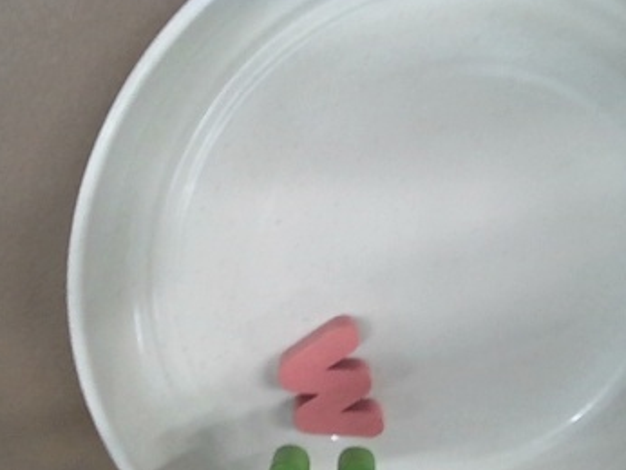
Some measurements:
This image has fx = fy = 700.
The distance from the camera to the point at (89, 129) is 17.9 centimetres.
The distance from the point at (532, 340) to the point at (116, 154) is 12.3 centimetres.
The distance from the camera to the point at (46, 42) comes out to 17.3 centimetres.
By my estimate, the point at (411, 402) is 19.9 centimetres from the camera.
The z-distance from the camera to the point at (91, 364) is 16.8 centimetres.
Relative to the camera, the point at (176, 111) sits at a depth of 16.2 centimetres.
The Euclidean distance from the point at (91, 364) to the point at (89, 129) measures 5.7 centimetres.
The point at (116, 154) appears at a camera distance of 15.8 centimetres.
